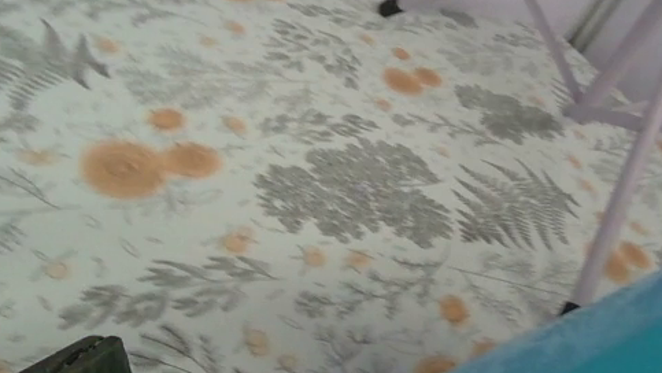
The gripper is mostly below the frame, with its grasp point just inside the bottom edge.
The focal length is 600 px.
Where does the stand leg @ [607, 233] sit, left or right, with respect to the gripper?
Right.
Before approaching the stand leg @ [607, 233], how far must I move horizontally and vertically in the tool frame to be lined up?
0.132m right, then 0.139m down.
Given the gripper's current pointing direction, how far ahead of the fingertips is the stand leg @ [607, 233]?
Around 0.261m.
